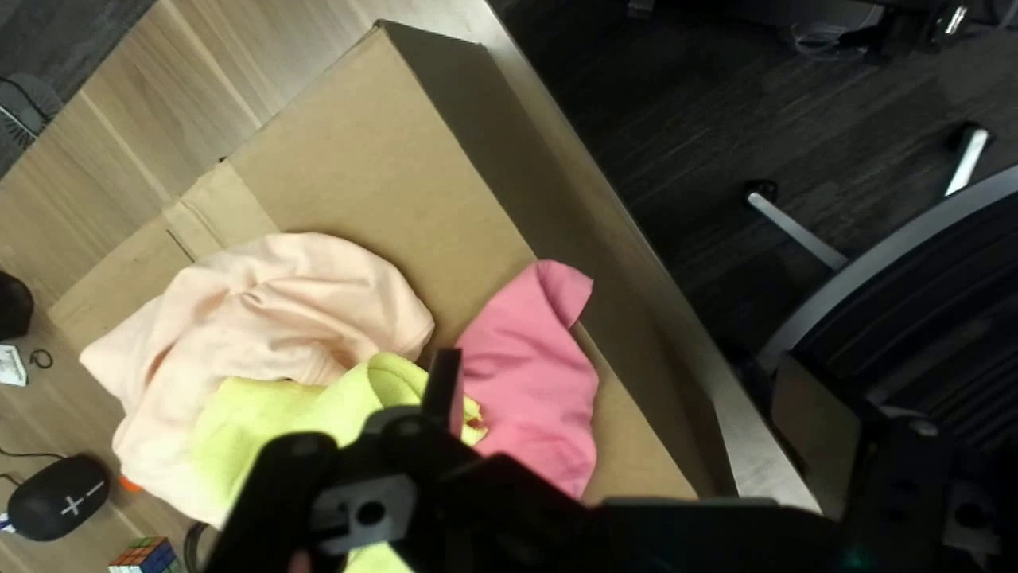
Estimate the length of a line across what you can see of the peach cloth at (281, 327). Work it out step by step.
True span ≈ 22.1 cm
Opposite edges: (118, 456), (374, 255)
Span in the image = √((374 - 118)² + (456 - 255)²) = 325 px
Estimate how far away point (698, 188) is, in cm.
127.5
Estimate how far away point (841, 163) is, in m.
1.21
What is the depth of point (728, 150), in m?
1.24
